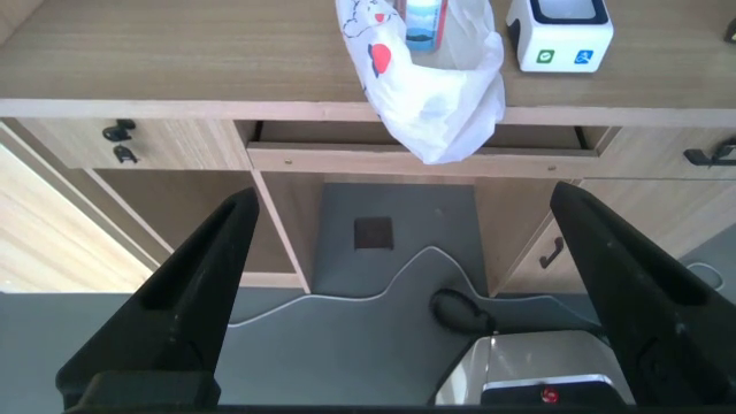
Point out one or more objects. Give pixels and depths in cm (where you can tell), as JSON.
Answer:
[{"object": "scanner", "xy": [561, 33], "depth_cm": 41.6}, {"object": "bag", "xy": [443, 104], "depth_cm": 33.3}, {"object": "water bottle", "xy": [426, 23]}]

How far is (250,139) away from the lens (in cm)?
54.3

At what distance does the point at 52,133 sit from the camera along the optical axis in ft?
1.675

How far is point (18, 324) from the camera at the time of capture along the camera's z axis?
1.025 metres

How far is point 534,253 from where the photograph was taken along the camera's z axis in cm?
77.5

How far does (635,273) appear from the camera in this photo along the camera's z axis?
0.090 m

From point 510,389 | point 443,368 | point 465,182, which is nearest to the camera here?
point 510,389

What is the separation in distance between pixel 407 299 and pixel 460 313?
146 millimetres

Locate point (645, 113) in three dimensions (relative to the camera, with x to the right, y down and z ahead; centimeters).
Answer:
(32.1, -11.4, 42.9)

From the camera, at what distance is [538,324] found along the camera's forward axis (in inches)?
39.47

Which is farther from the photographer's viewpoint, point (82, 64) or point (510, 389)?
point (510, 389)

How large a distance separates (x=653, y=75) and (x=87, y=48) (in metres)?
0.726

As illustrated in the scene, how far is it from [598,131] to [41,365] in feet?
4.385

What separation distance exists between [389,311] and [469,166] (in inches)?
23.20

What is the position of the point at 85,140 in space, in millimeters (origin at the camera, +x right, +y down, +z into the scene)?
(-389, -99, 518)

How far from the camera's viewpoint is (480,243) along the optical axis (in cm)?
111.4

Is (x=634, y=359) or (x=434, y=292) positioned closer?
(x=634, y=359)

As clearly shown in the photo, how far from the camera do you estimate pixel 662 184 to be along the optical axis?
1.848 ft
